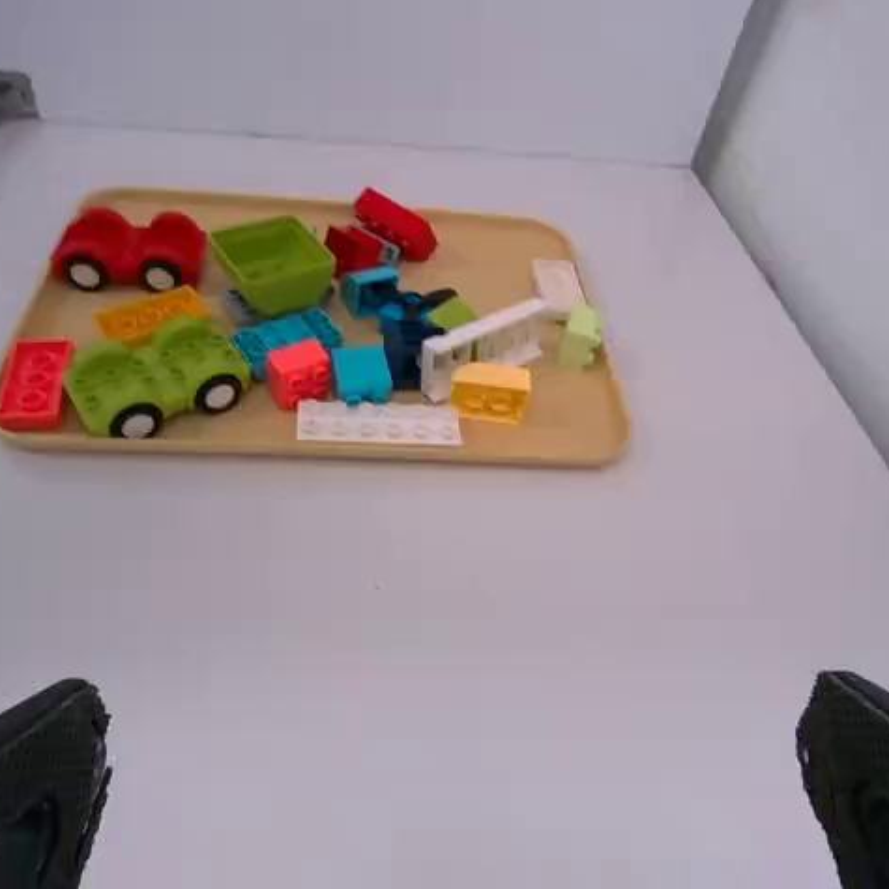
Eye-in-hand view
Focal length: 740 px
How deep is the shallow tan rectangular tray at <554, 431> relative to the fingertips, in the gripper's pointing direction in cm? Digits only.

35.2

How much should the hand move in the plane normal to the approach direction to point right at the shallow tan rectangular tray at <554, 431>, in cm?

right 6.1 and down 12.0

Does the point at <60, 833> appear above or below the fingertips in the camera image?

below

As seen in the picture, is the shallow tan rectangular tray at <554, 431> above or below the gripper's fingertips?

above

